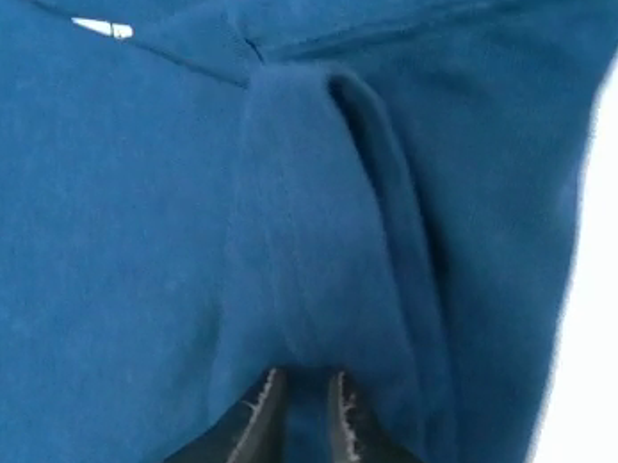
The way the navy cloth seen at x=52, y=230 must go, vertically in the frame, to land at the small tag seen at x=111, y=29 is up.
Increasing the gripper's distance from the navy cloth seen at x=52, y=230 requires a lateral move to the right.
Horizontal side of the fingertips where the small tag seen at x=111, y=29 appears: left
